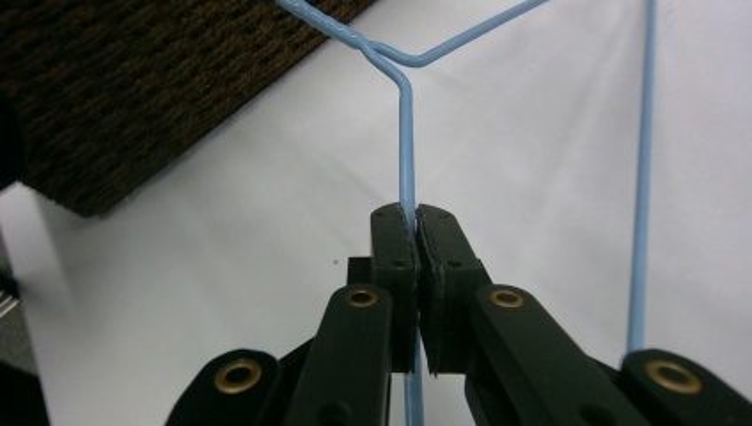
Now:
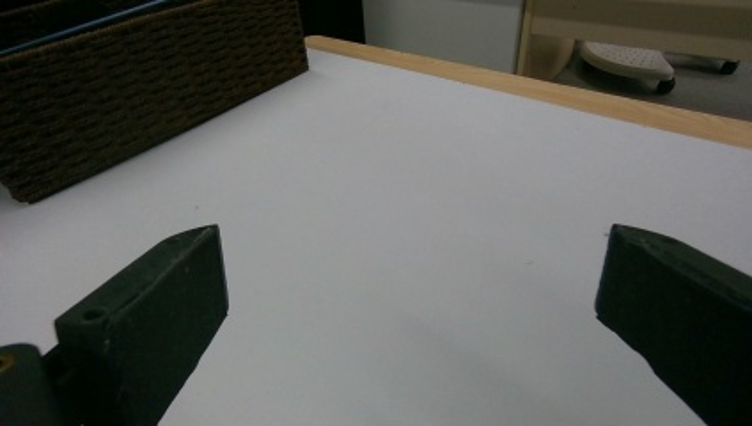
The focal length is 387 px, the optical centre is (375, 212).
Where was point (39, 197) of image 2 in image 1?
[107, 208]
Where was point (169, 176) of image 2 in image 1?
[279, 177]
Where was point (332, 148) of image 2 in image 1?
[569, 129]
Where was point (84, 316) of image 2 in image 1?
on the gripper
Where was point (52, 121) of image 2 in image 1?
[88, 101]
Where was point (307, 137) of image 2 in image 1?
[510, 96]
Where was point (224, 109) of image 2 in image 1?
[343, 23]
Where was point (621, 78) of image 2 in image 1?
out of view
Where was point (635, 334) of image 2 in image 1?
on the gripper
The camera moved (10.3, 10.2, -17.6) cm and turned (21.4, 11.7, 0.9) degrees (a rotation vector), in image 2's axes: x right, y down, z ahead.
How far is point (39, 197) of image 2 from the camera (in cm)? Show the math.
Same point in image 1: (107, 208)
Lens distortion: small
With the camera's turn undone = (107, 208) rotated by (-21.4, -11.7, -0.9) degrees = (-61, 381)
Shift in y = 381 - 197 = 184 px
Pixels from centre = 381 - 212 = 169 px
Depth = (focal length × move down - pixels from centre × move ahead) / shift = (387 × 10.2 - 169 × (-17.6)) / 184 = (3947.4 - (-2974.4)) / 184 = 6921.8 / 184 = 37.6 cm
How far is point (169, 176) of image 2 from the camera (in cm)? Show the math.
Same point in image 1: (279, 177)
Lens distortion: small
With the camera's turn undone = (279, 177) rotated by (-21.4, -11.7, -0.9) degrees = (183, 331)
Shift in y = 331 - 176 = 155 px
Pixels from centre = 331 - 212 = 119 px
Depth = (focal length × move down - pixels from centre × move ahead) / shift = (387 × 10.2 - 119 × (-17.6)) / 155 = (3947.4 - (-2094.4)) / 155 = 6041.8 / 155 = 39.0 cm
